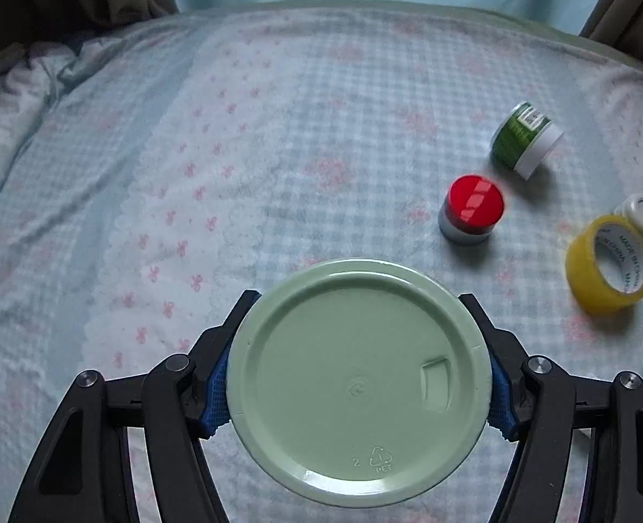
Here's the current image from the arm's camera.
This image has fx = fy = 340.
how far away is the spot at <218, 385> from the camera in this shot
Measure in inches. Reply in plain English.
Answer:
3.1 in, roughly.
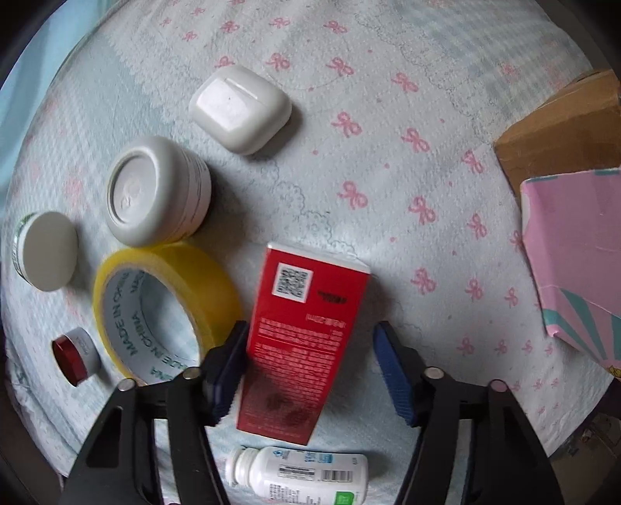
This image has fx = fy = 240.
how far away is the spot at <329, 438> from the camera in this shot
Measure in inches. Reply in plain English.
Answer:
5.7 in, roughly.
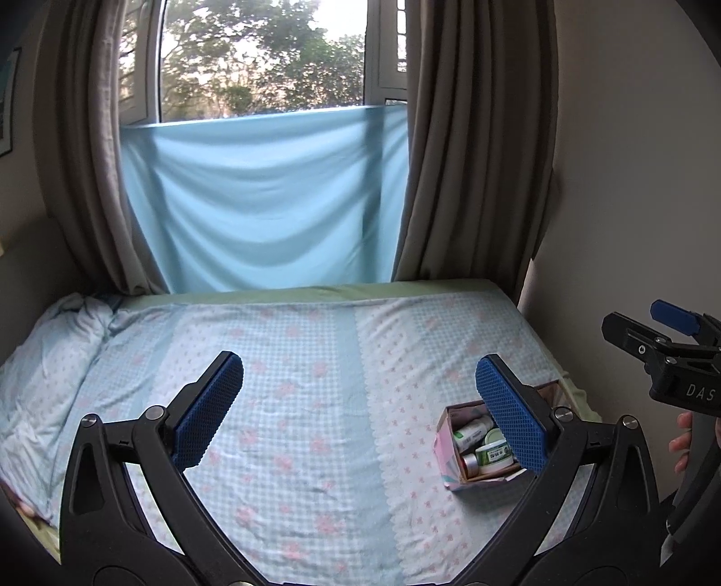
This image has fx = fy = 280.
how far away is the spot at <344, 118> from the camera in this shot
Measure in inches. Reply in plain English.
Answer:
35.5 in, roughly.
